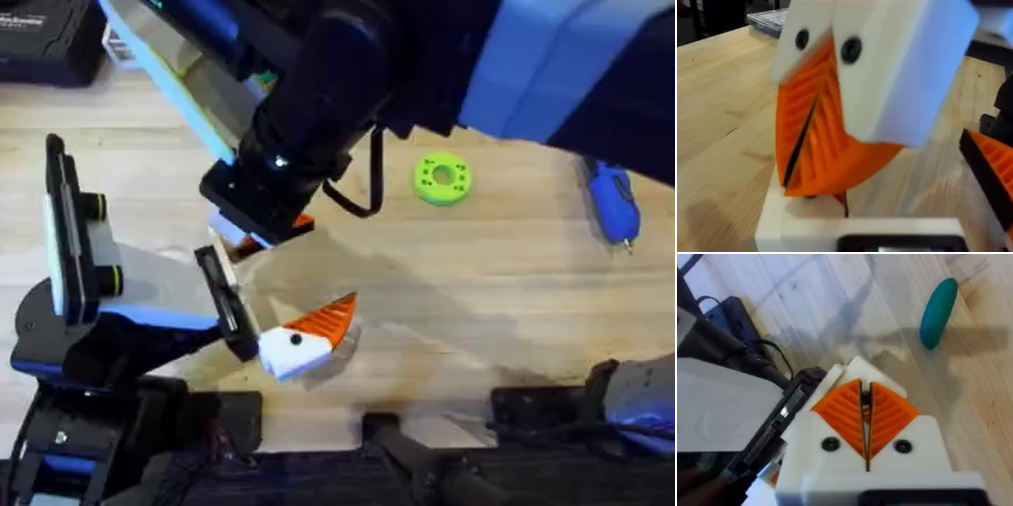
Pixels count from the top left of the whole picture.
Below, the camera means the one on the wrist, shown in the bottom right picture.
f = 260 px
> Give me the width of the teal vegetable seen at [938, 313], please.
0.032 m
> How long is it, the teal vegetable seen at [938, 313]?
0.091 m
